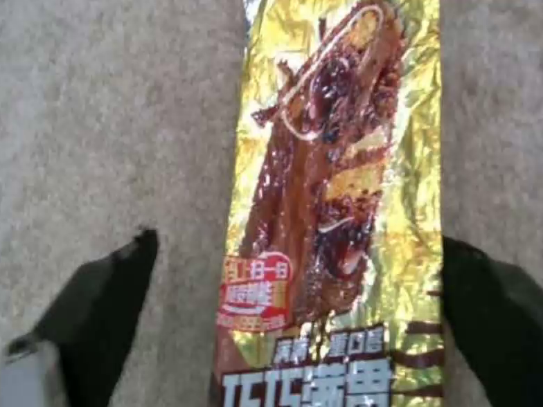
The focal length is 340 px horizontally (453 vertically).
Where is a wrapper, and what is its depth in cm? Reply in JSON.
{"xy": [328, 373], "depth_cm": 10.4}
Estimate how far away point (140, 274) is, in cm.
10.4
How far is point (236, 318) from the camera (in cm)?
11.2
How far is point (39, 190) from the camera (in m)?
0.149
